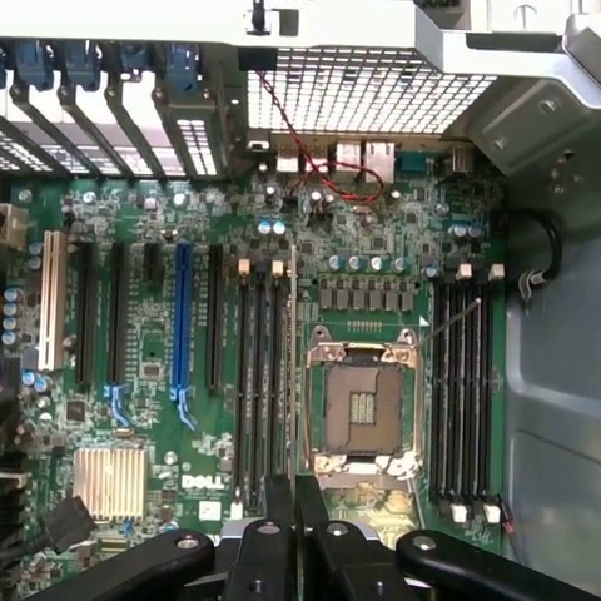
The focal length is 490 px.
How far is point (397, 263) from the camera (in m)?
0.311
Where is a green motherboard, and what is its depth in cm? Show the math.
Position in the image: (258, 331)
Edges: (24, 388), (502, 352)
Size in pixels = sqrt((502 - 24)**2 + (388 - 352)**2) = 479 px
Actual size ~ 30.5 cm
Depth = focal length * actual size / size in pixels = 490 * 30.5 / 479 = 31.2 cm
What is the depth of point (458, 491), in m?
0.309
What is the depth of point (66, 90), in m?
0.209
